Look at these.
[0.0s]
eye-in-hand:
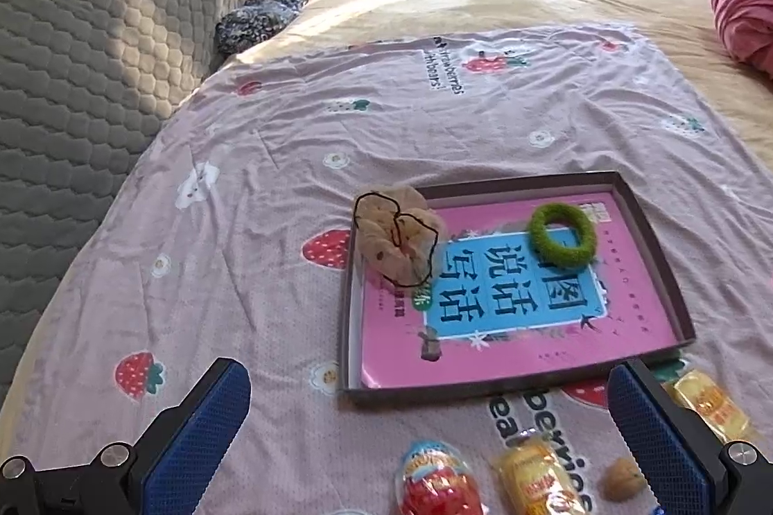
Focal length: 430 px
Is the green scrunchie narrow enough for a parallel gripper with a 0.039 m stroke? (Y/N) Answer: N.
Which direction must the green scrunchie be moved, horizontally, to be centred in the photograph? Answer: left
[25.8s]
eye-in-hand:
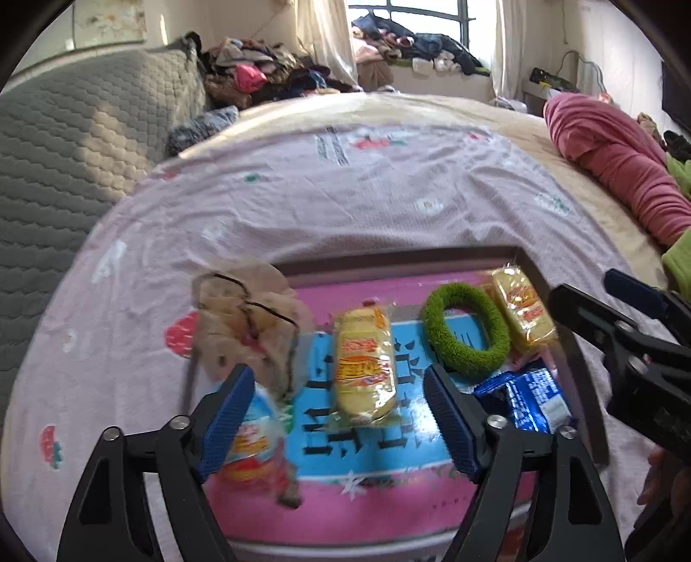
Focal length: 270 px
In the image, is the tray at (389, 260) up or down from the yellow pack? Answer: up
